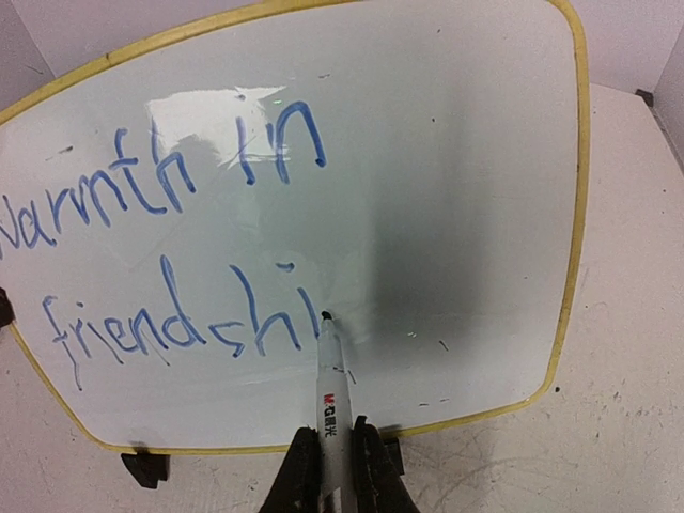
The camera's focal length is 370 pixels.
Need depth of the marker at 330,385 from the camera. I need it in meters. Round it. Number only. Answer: 0.11
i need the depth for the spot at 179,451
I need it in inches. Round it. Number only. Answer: 8
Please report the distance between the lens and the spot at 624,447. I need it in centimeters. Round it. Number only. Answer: 18
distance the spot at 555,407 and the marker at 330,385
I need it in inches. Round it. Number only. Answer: 7
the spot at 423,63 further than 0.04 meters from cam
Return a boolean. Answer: True
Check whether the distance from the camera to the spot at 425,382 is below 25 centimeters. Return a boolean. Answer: True
